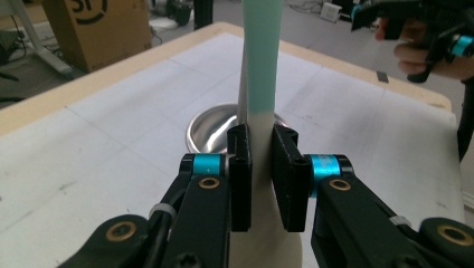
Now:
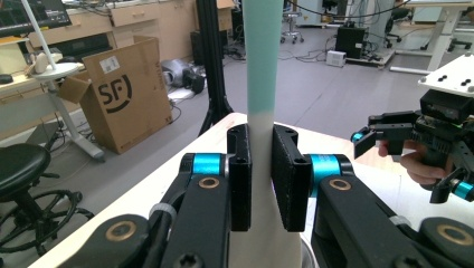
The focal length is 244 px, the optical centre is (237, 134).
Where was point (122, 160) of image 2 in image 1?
[93, 79]
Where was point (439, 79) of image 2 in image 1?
out of view
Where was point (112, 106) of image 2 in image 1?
[83, 17]
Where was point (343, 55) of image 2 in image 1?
[339, 9]
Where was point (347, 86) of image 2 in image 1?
[336, 42]
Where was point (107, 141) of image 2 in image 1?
[77, 58]
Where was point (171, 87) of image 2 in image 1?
[153, 14]
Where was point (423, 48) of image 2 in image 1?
hidden
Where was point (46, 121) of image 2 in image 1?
[3, 28]
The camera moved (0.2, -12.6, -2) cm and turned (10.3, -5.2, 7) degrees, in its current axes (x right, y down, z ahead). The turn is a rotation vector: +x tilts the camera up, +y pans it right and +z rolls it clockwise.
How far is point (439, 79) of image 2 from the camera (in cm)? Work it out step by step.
Same point in image 1: out of view, so can't triangulate
Depth ~ 28.0 cm
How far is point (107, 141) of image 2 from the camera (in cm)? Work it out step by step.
Same point in image 1: (77, 58)
Lens distortion: small
Corrected for the turn = (77, 58) rotated by (-10.3, 5.2, -7) degrees = (106, 123)
Parallax in y = 123 - 141 = -18 px
Pixels from centre = 123 - 134 = -11 px
Depth = (focal length * move down - pixels from centre * move ahead) / parallax = (244 * (-12.6) - (-11) * (-2)) / (-18) = (-3074.4 - 22) / (-18) = -3096.4 / (-18) = 172.0 cm
